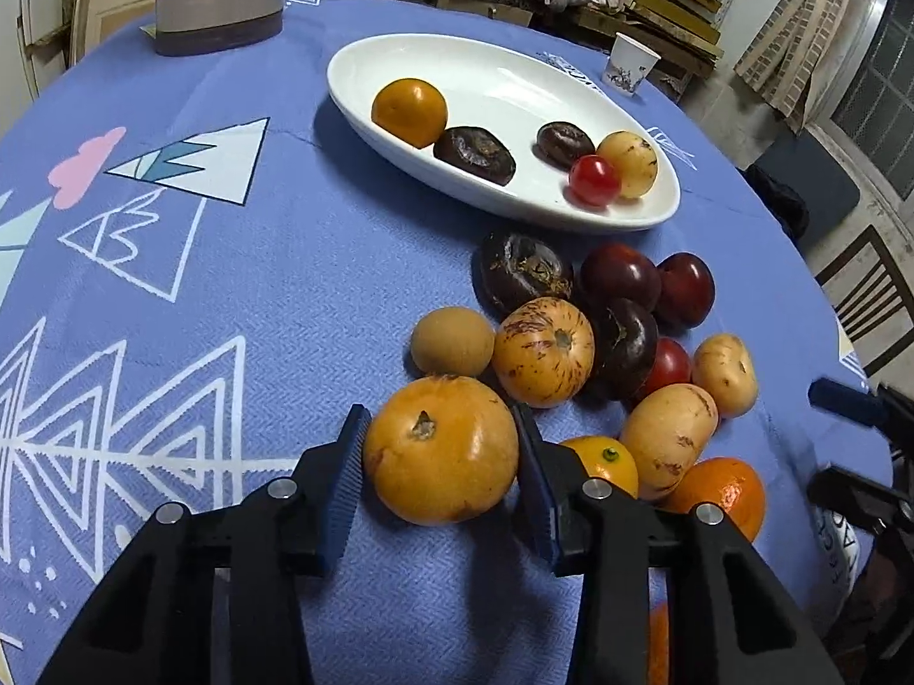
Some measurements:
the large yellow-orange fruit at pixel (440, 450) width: 4 cm.
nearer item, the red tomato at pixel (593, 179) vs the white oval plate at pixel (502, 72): The red tomato.
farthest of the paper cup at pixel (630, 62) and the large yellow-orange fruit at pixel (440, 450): The paper cup.
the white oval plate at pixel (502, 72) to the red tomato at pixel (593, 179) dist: 18 cm.
